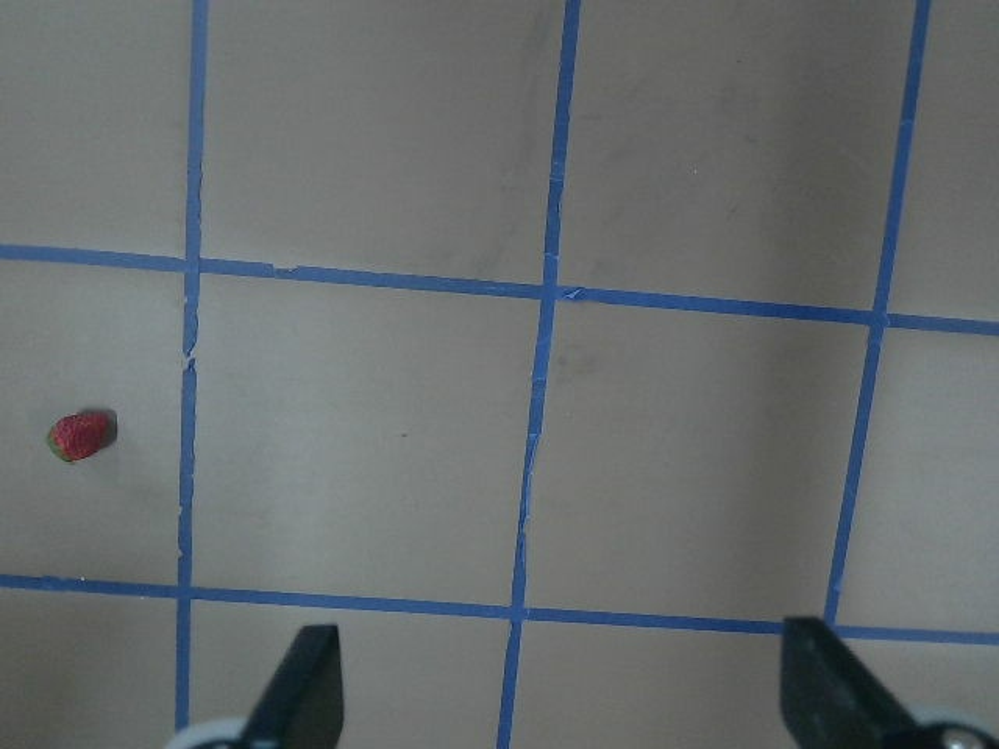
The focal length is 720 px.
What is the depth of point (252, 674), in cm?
53.6
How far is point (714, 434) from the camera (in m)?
0.523
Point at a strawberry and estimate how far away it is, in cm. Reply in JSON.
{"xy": [78, 436], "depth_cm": 48.1}
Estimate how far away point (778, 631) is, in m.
0.548
